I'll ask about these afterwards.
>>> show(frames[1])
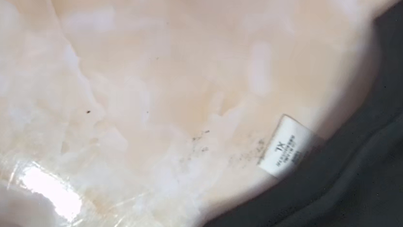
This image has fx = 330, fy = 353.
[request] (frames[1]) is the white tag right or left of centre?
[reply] Right.
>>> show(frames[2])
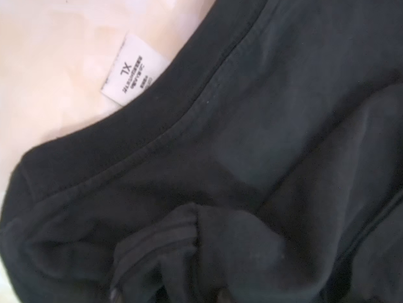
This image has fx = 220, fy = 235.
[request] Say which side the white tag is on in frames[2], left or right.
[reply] Left.
